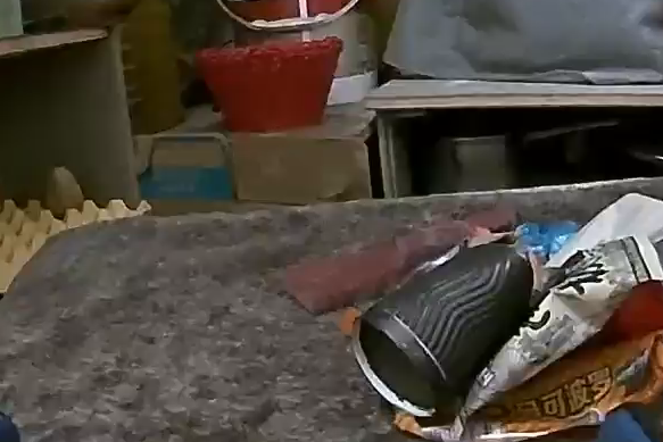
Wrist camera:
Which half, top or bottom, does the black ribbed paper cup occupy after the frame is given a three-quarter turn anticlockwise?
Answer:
bottom
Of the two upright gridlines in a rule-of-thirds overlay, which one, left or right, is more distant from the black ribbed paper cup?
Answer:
left
